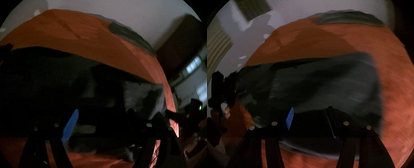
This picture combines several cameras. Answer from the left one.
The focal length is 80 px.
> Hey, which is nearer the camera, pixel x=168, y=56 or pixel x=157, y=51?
Pixel x=168, y=56.
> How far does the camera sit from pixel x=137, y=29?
87.7 centimeters.
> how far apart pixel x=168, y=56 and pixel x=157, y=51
26.7 centimeters.
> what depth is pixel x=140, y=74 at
34.0 centimeters.
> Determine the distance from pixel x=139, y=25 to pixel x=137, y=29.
7.8 centimeters.
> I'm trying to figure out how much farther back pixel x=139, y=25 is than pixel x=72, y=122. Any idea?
72.0 centimeters.
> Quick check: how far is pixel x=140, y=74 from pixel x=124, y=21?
96.6 centimeters.
